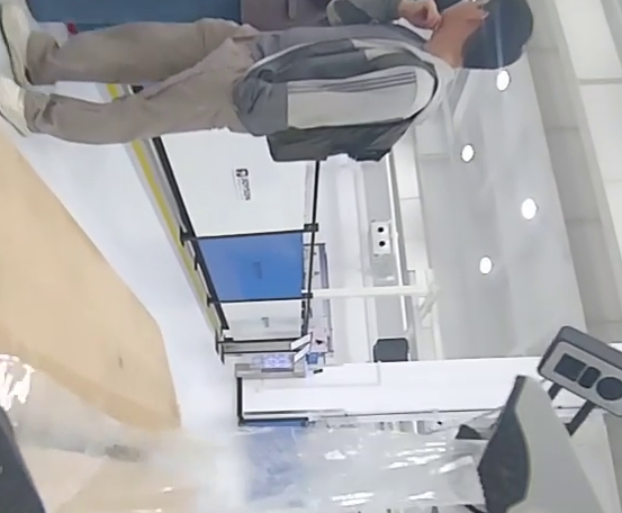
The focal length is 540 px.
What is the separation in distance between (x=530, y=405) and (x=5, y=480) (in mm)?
101

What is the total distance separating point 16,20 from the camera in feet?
5.94

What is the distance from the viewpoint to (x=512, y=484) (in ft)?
0.32

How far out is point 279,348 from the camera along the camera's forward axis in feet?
20.15

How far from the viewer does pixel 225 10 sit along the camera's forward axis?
6.552 feet

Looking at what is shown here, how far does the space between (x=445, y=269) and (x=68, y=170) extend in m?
4.95

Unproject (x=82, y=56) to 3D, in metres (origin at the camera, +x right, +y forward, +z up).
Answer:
(-0.766, 1.849, 0.674)

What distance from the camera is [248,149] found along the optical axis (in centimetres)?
347.8

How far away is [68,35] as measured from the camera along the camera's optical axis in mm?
2111

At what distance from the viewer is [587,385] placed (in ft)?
1.26

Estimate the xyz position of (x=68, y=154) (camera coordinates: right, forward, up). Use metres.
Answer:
(-0.998, 2.209, 0.428)

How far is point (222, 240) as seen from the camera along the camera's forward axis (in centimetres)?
437.2

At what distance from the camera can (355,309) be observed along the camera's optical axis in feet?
21.16

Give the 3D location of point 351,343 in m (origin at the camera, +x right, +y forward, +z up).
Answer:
(0.489, 6.383, -1.026)
